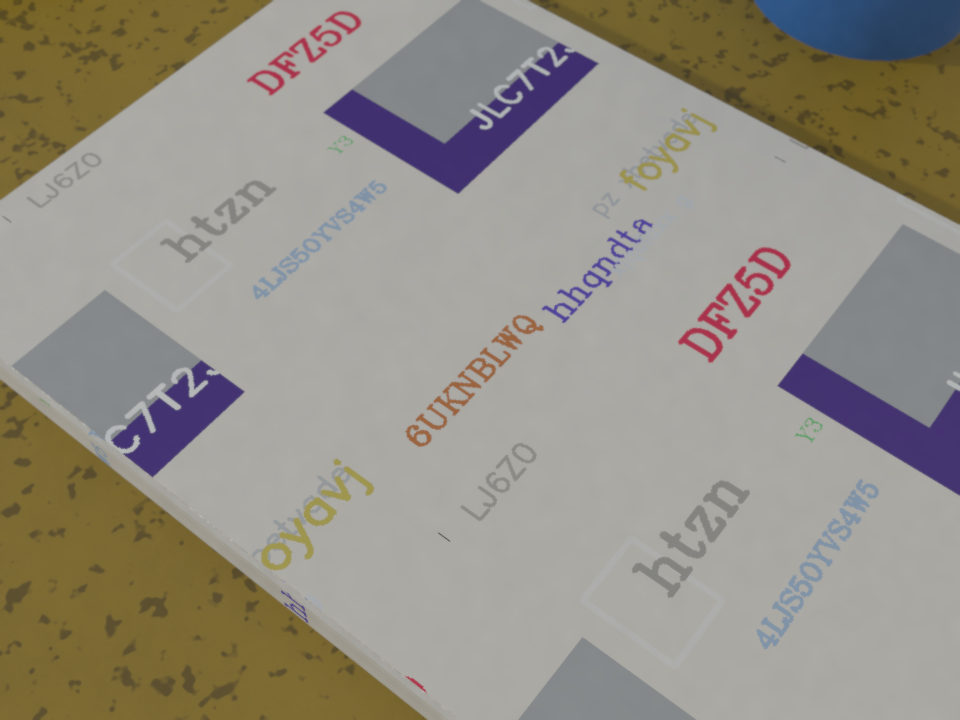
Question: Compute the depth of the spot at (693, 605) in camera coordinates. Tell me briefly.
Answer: It's about 22 centimetres away.

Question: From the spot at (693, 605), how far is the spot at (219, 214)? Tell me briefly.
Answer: About 13 centimetres apart.

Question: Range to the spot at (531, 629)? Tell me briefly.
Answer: 21 centimetres.

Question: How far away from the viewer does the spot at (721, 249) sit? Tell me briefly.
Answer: Approximately 26 centimetres.

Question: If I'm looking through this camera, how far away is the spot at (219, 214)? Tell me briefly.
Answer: Roughly 27 centimetres.

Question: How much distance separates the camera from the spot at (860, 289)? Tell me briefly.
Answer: It's about 26 centimetres away.

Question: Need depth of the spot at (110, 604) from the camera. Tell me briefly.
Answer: It's 23 centimetres away.

